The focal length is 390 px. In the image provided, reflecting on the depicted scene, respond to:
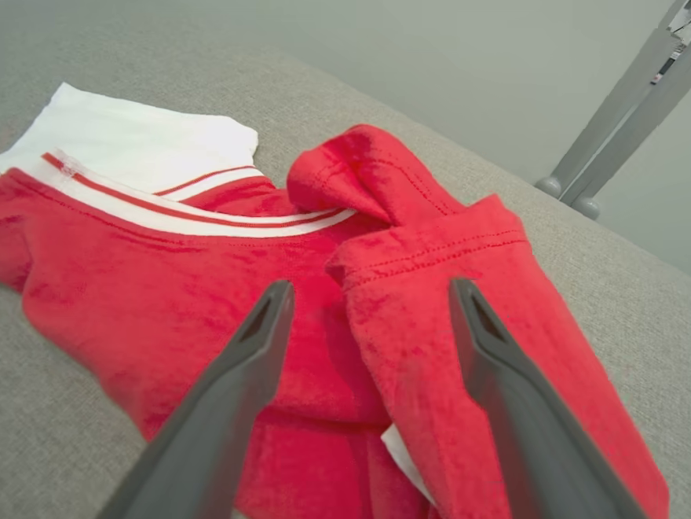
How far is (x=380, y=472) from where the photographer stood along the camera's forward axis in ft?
0.465

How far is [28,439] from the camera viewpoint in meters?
0.147

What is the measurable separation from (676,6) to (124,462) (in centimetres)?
63.9

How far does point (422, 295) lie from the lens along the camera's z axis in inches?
5.56

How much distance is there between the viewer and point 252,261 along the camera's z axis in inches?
7.35

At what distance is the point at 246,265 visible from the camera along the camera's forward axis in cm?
18.5

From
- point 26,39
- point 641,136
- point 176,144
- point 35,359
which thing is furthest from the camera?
point 641,136

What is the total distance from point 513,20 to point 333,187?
18.73 inches

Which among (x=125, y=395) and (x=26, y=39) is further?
(x=26, y=39)

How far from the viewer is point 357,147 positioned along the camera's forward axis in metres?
0.195

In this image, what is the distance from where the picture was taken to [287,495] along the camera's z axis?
0.144m

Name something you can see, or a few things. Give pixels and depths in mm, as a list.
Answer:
- folded red cloth [167, 277]: 173 mm

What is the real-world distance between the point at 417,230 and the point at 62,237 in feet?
0.501

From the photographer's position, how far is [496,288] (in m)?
0.148

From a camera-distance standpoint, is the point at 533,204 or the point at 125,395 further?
the point at 533,204

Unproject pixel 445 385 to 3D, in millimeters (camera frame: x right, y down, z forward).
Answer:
(33, 42, 128)

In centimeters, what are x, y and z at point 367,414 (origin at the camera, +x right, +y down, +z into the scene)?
(0.9, 5.9, 14.6)

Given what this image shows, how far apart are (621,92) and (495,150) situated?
180 mm
